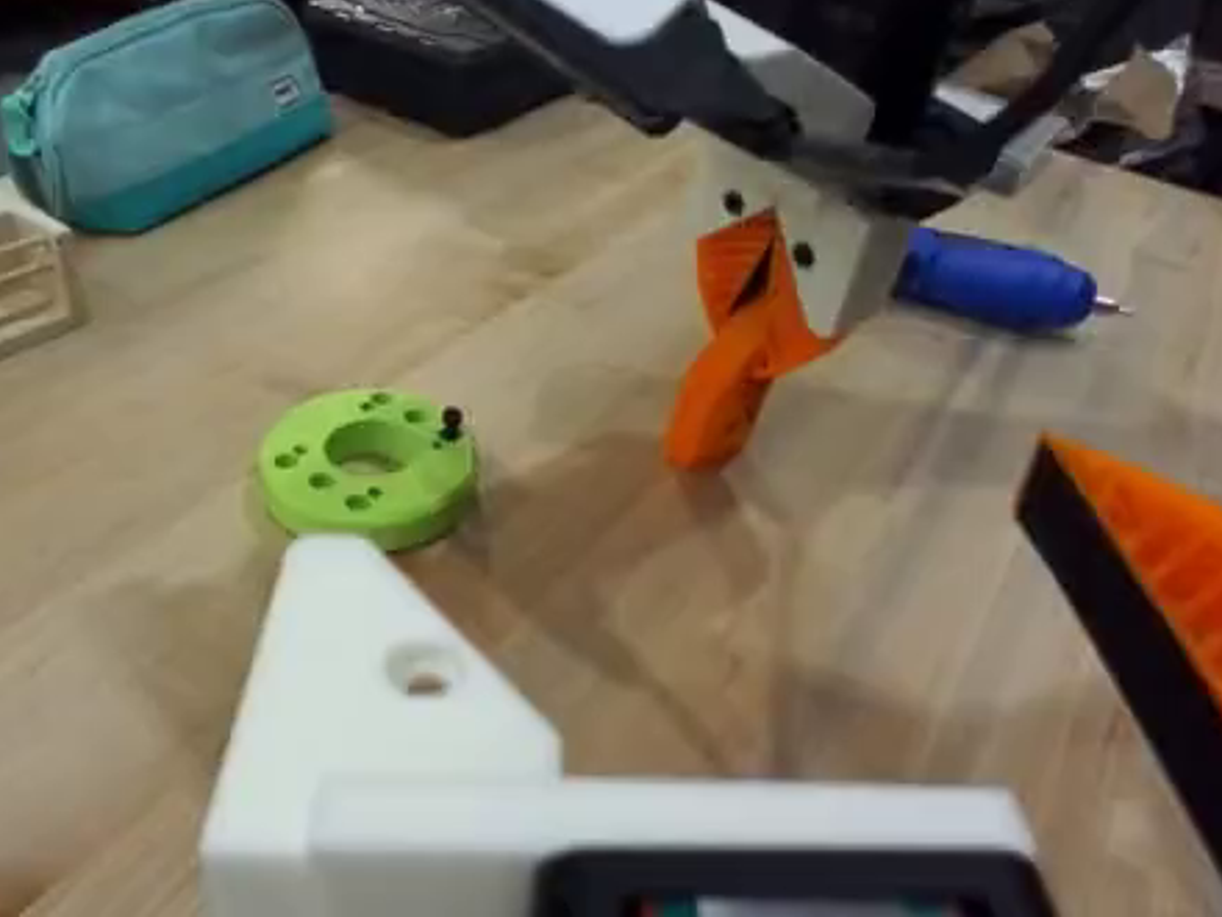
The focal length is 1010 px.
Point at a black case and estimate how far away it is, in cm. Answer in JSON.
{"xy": [412, 54], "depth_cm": 72.5}
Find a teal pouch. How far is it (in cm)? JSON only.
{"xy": [159, 109], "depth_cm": 57.9}
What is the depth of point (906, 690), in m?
0.37
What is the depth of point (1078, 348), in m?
0.60
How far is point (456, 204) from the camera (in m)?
0.66
